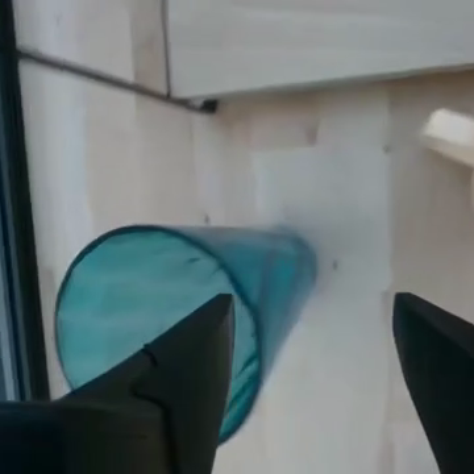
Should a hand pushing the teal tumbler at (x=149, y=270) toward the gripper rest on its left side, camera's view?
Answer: yes
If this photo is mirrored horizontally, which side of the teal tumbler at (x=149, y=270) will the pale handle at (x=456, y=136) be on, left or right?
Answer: left
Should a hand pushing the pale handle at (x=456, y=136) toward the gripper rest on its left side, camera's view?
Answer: no
